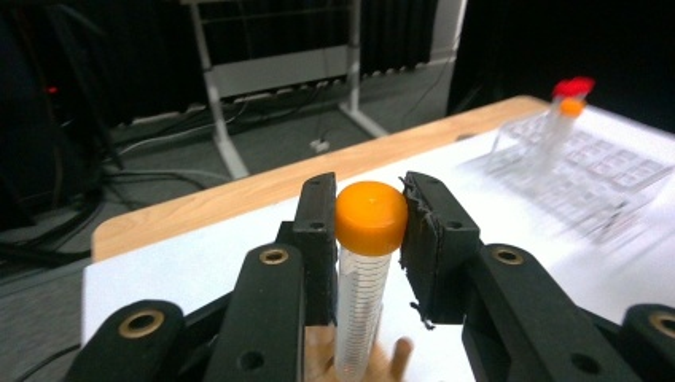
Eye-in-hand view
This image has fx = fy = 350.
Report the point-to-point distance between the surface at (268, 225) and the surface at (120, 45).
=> 185 centimeters
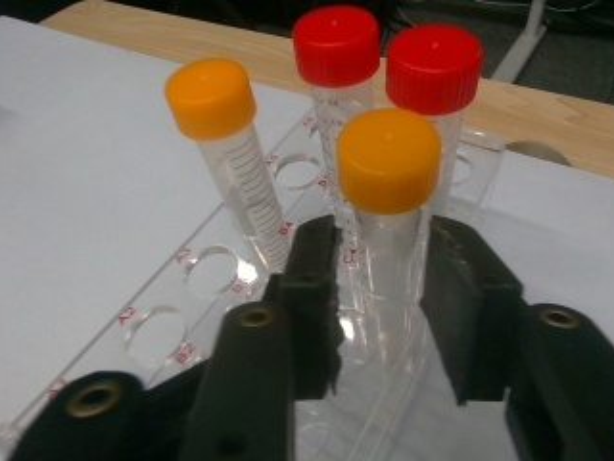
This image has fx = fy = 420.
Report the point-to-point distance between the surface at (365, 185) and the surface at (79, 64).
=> 39 centimeters
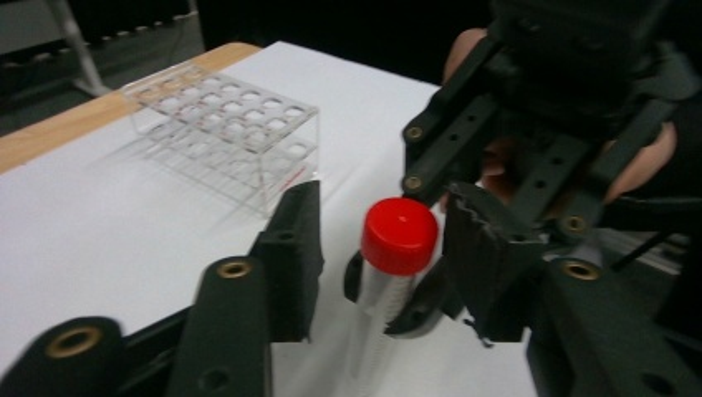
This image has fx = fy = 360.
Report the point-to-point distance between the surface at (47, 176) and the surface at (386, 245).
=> 37 centimeters
